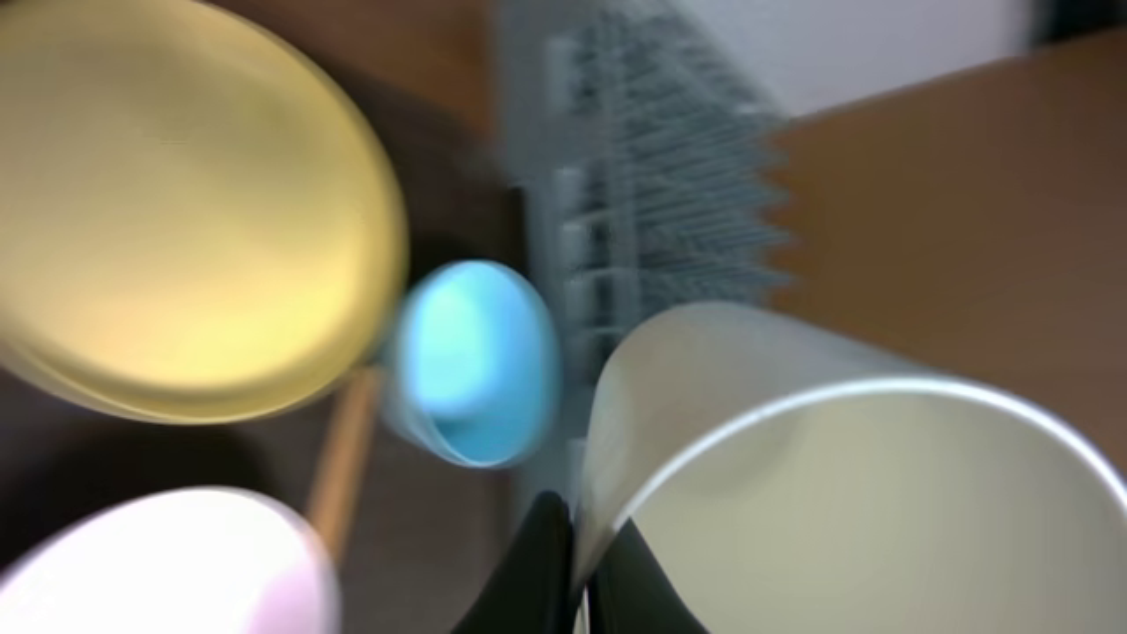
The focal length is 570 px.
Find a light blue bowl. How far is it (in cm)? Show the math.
Location: (471, 395)
Endpoints: (464, 465), (486, 262)
Span in the image = √((486 − 464)² + (465 − 262)²) = 204 px
True span ≈ 12.2 cm
Distance from the camera = focal length × true span / span in the image = 570 × 12.2 / 204 = 34.1 cm
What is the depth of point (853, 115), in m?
0.836
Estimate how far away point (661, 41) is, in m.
0.533
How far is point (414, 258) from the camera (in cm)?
35.9
